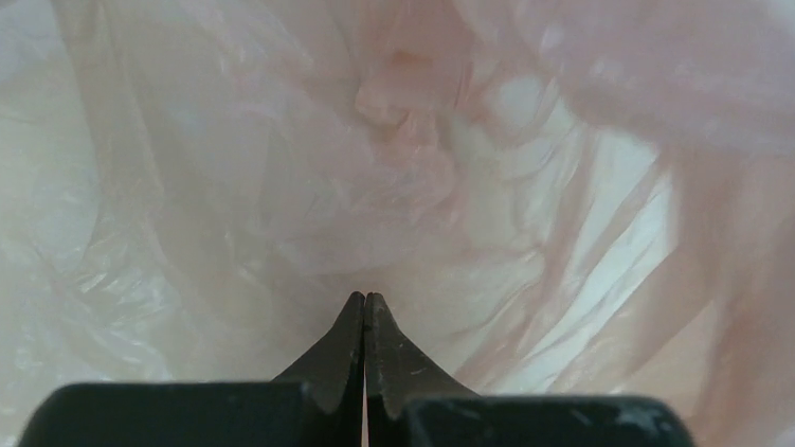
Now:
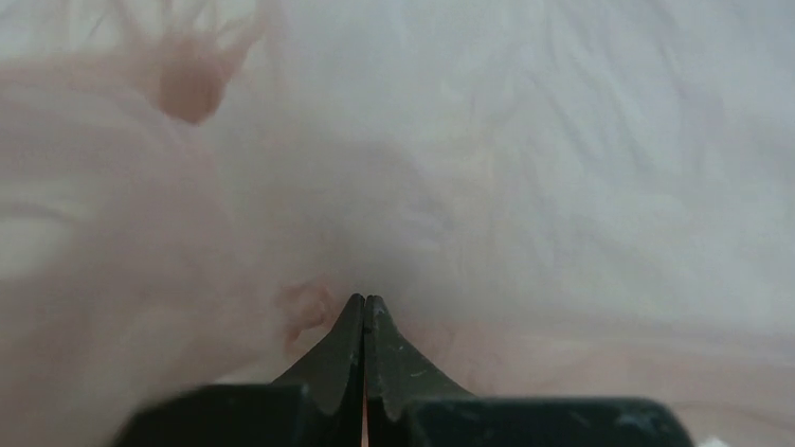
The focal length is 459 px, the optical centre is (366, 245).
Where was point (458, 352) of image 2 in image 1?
[530, 80]
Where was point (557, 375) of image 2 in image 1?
[612, 114]
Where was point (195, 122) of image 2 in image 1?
out of view
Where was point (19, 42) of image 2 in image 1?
out of view
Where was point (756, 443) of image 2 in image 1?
[782, 200]
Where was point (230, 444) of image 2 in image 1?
on the gripper
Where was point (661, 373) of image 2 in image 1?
[700, 126]
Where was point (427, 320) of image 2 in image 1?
[505, 50]
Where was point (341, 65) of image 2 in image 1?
out of view
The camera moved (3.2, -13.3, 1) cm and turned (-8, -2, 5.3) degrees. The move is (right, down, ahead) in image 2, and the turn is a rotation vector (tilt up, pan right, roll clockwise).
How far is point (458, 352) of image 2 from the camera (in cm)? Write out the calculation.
Match in image 1: (530, 80)
Lens distortion: small
With the camera's turn undone = (530, 80) rotated by (8, 2, -5.3) degrees = (540, -16)
Shift in y = -16 − 352 = -368 px
Pixels from centre = -16 − 245 = -261 px
Depth = (focal length × move down − pixels from centre × move ahead) ÷ shift = (459 × (-13.3) − (-261) × 1) ÷ (-368) = (-6104.7 − (-261)) ÷ (-368) = -5843.7 ÷ (-368) = 15.9 cm
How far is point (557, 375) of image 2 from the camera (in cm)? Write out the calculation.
Match in image 1: (612, 114)
Lens distortion: small
With the camera's turn undone = (612, 114) rotated by (8, 2, -5.3) degrees = (630, 13)
Shift in y = 13 − 375 = -362 px
Pixels from centre = 13 − 245 = -232 px
Depth = (focal length × move down − pixels from centre × move ahead) ÷ shift = (459 × (-13.3) − (-232) × 1) ÷ (-362) = (-6104.7 − (-232)) ÷ (-362) = -5872.7 ÷ (-362) = 16.2 cm
